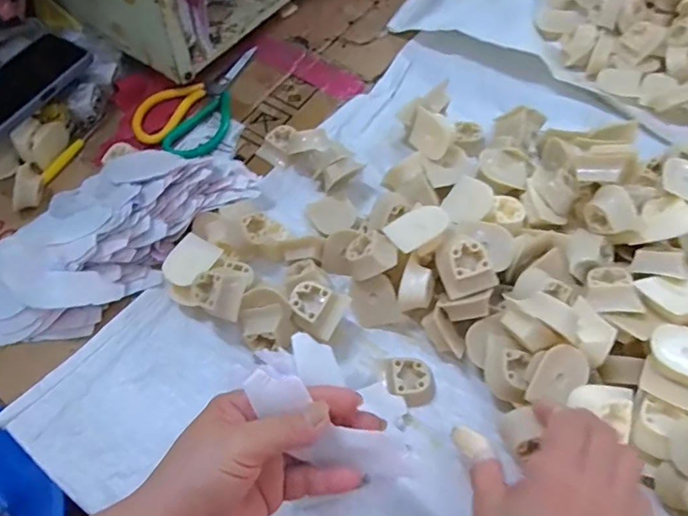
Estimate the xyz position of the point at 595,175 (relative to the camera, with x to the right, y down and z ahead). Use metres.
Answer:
(0.213, -0.070, 0.446)

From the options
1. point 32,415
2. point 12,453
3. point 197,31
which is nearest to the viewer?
point 32,415

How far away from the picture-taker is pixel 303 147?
0.511m

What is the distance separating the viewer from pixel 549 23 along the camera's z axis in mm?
669

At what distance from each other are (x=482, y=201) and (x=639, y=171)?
210mm

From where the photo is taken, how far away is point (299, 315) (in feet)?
1.337

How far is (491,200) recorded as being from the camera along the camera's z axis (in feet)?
1.456

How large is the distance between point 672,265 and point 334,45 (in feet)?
1.483

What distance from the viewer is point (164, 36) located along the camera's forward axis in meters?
0.499

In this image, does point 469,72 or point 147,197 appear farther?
point 469,72

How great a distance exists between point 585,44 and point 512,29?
88mm

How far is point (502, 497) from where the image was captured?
0.320 m

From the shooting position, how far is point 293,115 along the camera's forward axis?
1.894 feet

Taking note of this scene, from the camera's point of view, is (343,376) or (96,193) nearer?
(343,376)

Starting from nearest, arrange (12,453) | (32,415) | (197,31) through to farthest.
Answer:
(32,415) < (197,31) < (12,453)

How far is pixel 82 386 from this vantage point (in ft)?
1.309

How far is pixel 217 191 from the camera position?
466 mm

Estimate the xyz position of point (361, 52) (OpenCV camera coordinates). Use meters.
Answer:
(0.020, -0.264, 0.640)

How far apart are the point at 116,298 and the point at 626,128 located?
51.4 centimetres

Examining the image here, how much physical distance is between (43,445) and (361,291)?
0.934 ft

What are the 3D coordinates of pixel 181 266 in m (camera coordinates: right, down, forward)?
(-0.147, 0.007, 0.436)

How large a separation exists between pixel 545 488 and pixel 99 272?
1.235 feet
